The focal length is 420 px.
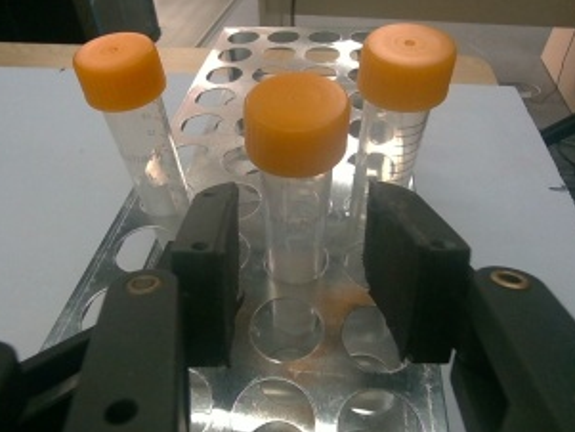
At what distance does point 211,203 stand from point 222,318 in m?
0.03

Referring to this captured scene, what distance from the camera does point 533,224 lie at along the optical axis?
9.39 inches

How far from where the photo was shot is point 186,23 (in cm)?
228.9

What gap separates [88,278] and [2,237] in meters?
0.17

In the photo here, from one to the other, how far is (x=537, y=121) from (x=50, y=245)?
68.24 inches

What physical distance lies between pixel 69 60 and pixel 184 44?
1.80 meters

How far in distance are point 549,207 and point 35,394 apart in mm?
270

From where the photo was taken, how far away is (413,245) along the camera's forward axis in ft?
0.25

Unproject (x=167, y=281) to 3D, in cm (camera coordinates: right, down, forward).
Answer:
(-2.1, 1.2, 7.2)

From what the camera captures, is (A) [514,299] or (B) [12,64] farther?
(B) [12,64]

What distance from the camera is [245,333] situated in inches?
3.85

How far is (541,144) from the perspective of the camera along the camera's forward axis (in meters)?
0.29

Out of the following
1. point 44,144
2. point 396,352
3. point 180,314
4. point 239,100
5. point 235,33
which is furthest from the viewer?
point 44,144

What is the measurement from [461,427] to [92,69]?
0.17 metres

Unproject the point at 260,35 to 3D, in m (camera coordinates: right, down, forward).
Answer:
(-0.016, -0.107, 0.246)

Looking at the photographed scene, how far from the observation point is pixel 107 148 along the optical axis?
11.53 inches

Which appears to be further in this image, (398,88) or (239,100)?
(239,100)

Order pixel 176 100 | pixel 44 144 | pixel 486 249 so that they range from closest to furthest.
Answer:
pixel 486 249, pixel 44 144, pixel 176 100

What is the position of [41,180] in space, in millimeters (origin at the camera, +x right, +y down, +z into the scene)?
(-164, -23, 269)

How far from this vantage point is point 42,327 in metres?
0.19

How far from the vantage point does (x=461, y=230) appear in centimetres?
23.6

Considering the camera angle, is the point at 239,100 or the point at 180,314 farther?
the point at 239,100

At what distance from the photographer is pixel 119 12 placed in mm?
1598
